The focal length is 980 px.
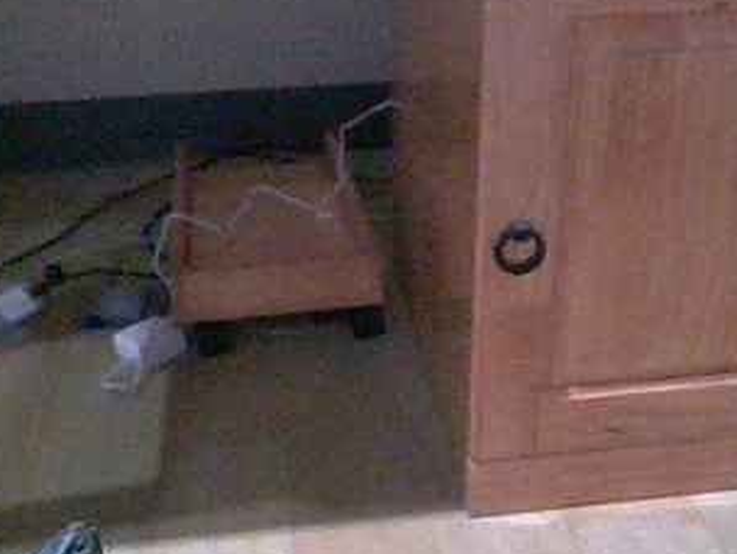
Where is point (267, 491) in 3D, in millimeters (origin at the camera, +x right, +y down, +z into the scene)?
(-100, 216, 965)

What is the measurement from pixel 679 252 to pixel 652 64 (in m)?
0.161

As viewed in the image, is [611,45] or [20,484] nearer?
[611,45]

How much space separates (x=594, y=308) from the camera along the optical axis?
0.808 m

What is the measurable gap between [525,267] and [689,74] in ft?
0.637

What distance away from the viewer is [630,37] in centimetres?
71.7

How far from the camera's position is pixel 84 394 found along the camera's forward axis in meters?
1.141

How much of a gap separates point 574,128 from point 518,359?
199mm

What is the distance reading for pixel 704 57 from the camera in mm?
723

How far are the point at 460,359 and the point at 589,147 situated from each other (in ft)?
0.741

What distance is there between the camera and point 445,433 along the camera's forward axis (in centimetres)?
101.8

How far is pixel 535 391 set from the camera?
0.832 meters

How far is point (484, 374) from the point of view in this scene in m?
0.820

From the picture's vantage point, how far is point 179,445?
1038 mm

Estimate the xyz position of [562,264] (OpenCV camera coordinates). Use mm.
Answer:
(161, -9, 800)

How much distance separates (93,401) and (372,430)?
1.089ft

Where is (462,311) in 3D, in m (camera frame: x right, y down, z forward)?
(0.083, 0.031, 0.846)

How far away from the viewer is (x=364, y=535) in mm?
902

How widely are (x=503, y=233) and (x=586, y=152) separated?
0.295ft
